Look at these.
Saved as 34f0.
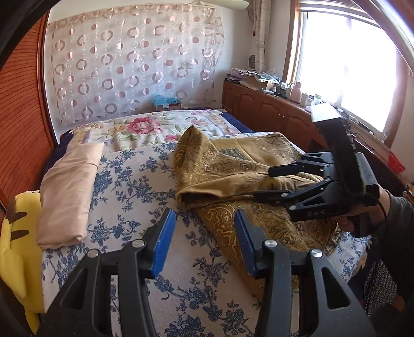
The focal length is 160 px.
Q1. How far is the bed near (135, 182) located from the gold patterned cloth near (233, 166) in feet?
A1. 0.6 ft

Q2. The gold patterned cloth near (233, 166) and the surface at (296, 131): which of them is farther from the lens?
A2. the surface at (296, 131)

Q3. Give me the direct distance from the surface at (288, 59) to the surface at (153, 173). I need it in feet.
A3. 6.8 ft

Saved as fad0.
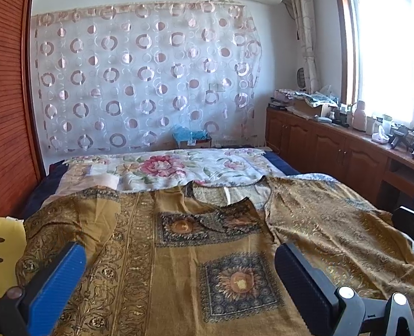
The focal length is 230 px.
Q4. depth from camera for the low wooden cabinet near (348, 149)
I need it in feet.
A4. 4.5 ft

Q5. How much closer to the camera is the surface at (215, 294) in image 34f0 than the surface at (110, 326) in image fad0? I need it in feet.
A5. 0.1 ft

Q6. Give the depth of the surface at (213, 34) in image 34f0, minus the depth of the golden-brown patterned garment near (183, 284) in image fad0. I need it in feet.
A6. 4.1 ft

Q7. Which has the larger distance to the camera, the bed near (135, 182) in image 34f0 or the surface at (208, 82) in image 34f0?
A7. the surface at (208, 82) in image 34f0

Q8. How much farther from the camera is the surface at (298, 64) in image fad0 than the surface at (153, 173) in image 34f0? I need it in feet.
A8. 6.3 ft

